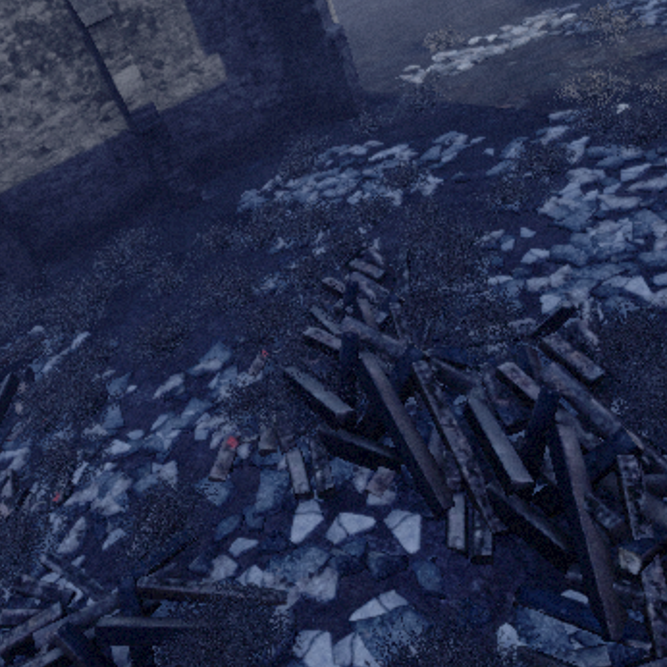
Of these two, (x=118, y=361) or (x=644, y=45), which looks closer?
(x=118, y=361)

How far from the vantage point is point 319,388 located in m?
7.48

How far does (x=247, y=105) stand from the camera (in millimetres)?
15661

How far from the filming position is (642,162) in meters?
9.65

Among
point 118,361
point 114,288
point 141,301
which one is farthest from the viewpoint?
point 114,288

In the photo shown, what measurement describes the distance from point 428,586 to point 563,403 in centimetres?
233

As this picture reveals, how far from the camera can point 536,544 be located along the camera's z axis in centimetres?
564

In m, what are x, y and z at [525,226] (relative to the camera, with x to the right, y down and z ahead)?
(2.82, -1.67, 9.49)

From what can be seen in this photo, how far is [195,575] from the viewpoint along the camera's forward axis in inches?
260

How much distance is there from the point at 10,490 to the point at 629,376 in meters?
7.81

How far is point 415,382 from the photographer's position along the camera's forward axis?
700cm

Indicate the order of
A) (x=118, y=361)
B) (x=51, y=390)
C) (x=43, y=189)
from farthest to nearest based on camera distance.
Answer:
(x=43, y=189) > (x=118, y=361) > (x=51, y=390)

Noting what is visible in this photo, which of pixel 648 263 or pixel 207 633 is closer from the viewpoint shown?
pixel 207 633

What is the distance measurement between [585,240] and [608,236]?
10.9 inches

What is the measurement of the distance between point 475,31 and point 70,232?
13.3 metres

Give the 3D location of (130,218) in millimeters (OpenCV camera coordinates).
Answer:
(-5380, -3055, 15482)

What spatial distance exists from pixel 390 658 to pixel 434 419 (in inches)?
87.0

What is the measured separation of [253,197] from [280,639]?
33.0 ft

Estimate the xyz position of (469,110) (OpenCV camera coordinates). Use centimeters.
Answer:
(299, -504, 1370)

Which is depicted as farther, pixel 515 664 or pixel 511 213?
pixel 511 213

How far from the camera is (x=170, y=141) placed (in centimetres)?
1394

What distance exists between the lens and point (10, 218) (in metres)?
14.1

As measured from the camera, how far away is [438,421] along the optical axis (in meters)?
6.51
